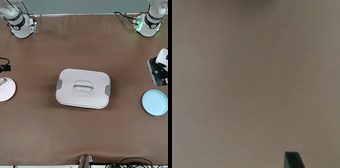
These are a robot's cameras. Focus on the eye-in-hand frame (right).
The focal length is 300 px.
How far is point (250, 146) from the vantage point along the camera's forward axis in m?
0.493

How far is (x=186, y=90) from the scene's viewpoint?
1.461ft

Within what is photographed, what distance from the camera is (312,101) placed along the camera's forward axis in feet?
1.686

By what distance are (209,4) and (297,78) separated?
185 mm

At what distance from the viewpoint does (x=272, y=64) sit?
48.0cm

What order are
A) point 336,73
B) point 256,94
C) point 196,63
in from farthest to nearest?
point 336,73, point 256,94, point 196,63

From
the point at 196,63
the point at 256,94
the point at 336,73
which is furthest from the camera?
the point at 336,73

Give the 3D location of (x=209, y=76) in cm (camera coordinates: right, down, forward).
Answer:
(-7.1, -1.2, 45.3)

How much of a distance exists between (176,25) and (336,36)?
0.864ft

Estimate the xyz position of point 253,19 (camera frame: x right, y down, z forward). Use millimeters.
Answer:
(-4, -101, 458)

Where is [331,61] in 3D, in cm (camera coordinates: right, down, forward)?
(12.7, -3.9, 51.2)

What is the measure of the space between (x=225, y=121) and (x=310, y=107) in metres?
0.146

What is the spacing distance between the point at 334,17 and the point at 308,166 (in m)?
0.257

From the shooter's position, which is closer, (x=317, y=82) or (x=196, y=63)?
(x=196, y=63)

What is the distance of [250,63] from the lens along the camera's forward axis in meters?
0.469

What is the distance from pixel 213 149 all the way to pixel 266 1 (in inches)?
9.64

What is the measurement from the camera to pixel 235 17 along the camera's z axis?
0.449 metres

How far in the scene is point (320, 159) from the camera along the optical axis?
537 mm

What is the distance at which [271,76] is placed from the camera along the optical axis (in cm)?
48.3

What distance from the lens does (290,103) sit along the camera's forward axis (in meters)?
0.502

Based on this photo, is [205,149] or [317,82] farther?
[317,82]

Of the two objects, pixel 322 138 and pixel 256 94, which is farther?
pixel 322 138

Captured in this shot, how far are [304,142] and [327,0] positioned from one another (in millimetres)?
241
